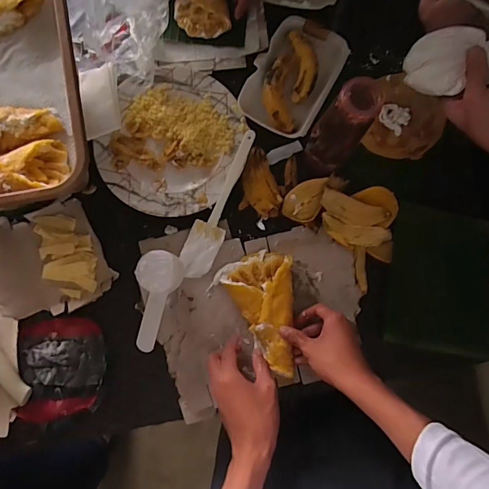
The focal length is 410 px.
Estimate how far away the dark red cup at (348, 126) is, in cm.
53.3
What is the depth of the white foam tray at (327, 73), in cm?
62.5
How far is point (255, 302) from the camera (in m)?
0.575
